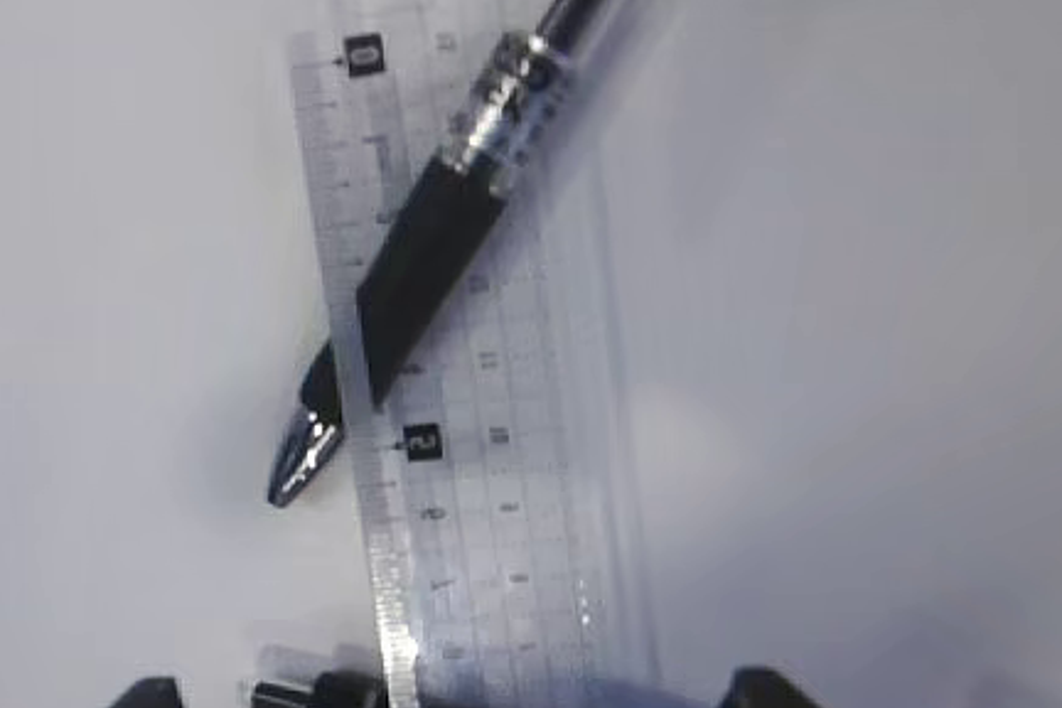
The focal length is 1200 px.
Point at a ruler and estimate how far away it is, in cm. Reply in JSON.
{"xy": [485, 502], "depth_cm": 17.0}
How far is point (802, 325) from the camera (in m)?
0.165
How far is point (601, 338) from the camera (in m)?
0.170
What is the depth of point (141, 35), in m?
0.172
